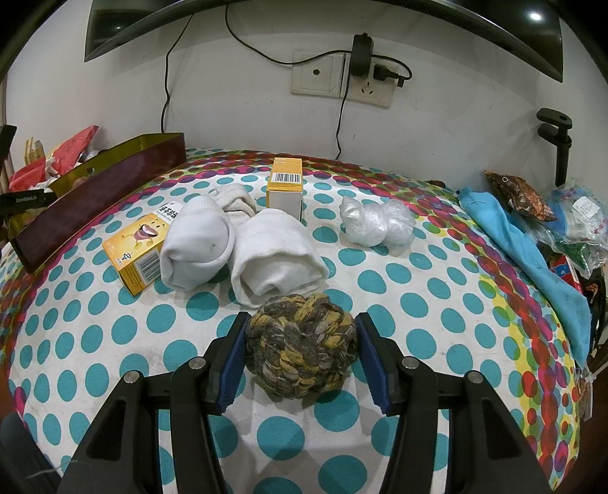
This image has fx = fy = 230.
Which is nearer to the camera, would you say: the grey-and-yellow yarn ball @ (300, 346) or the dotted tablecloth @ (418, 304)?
The grey-and-yellow yarn ball.

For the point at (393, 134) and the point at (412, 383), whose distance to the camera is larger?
The point at (393, 134).

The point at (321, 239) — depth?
21.6 centimeters.

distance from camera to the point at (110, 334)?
11.9 centimeters.

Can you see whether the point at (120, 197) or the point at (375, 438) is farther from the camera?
The point at (120, 197).

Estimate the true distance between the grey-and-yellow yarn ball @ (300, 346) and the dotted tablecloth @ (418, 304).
11.9 centimeters.

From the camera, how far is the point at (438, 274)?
19.1 centimeters.

